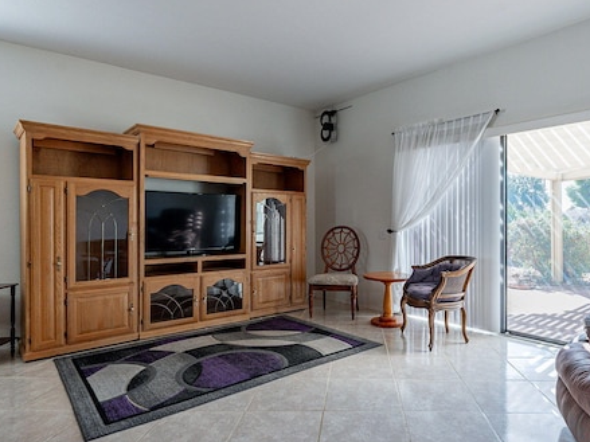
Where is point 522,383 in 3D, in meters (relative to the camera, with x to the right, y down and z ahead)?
(1.63, 1.17, 2.47)

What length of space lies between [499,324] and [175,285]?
11.1 ft

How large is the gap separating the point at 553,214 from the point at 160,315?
416 centimetres

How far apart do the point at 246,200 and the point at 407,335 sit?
2384 mm

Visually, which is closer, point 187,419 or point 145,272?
point 187,419

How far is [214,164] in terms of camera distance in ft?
16.1

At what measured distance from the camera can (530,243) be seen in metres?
3.60

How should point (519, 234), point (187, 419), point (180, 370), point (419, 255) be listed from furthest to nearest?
point (419, 255) → point (519, 234) → point (180, 370) → point (187, 419)

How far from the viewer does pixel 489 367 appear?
277 cm

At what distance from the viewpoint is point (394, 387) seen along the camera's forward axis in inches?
100

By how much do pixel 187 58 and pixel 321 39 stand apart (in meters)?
1.47

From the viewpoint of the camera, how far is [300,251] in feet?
16.3

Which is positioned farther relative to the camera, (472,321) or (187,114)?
(187,114)

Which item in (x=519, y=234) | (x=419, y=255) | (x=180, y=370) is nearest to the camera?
(x=180, y=370)

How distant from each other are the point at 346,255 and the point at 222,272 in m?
1.71

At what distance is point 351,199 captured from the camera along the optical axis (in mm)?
5221

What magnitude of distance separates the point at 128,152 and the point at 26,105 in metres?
0.98

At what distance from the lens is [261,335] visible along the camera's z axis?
12.7ft

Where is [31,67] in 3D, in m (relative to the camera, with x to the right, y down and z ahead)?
(-2.48, -1.46, 4.04)

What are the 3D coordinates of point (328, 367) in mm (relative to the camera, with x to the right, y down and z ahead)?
(282, 1174, 2975)

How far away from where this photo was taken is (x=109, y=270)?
3.86 m

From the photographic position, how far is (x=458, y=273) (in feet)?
10.9

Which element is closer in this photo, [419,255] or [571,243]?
[571,243]
